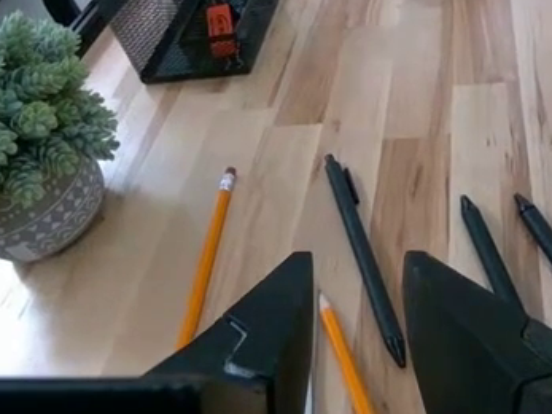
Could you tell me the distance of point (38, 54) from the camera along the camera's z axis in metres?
0.307

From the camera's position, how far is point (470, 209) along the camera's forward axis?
0.271m

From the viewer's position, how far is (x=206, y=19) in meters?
0.466

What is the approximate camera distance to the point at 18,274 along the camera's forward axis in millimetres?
359

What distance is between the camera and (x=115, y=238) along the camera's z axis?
1.157 feet

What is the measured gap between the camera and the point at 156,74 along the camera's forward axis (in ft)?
1.495

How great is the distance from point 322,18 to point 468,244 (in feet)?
0.881

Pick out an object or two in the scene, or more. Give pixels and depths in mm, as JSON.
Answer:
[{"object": "pens", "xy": [363, 257], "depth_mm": 275}]

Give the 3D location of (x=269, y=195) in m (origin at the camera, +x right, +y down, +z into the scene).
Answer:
(-0.003, -0.008, 0.334)

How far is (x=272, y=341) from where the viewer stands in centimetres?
6.8

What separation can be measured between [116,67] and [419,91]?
0.295 m

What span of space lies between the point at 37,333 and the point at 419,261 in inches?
11.37

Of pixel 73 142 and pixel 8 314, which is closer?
pixel 73 142

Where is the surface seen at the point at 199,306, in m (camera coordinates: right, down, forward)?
(-0.042, 0.056, 0.296)

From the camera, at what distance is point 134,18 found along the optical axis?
0.434 meters

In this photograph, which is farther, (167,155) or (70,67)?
(167,155)

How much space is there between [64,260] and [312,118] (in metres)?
0.193

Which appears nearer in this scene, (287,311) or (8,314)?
(287,311)
